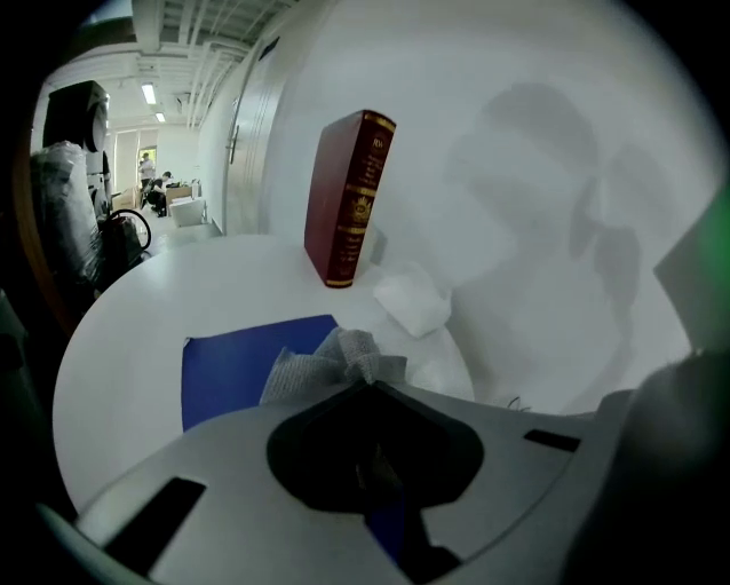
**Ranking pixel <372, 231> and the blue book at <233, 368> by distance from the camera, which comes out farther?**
pixel <372, 231>

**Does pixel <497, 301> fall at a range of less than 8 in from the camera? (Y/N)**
N

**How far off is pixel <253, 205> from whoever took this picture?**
approx. 33.0 in

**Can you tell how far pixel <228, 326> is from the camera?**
approx. 5.6 in

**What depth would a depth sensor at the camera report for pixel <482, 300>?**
approx. 12.3 in

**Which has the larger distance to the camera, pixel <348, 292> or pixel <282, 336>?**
pixel <348, 292>

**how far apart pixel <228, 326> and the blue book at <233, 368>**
approx. 1.9 in

